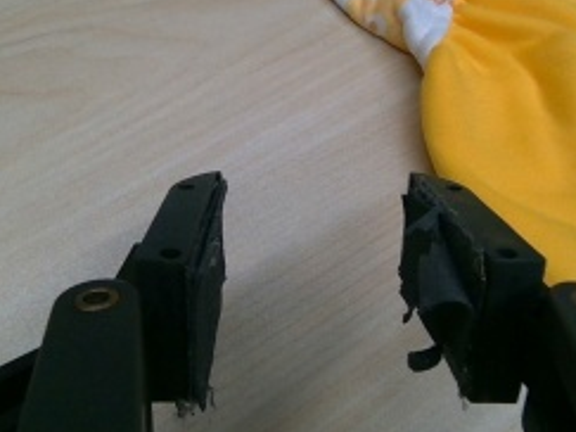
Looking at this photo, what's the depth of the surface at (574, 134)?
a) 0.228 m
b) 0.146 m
b)
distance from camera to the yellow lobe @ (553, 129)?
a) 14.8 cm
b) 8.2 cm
a)
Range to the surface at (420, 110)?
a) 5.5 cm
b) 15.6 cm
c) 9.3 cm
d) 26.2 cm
b)
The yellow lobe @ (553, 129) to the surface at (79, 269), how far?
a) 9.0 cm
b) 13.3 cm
b)
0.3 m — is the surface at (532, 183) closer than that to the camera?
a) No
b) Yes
b)
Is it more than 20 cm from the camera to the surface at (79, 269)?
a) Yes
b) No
b)
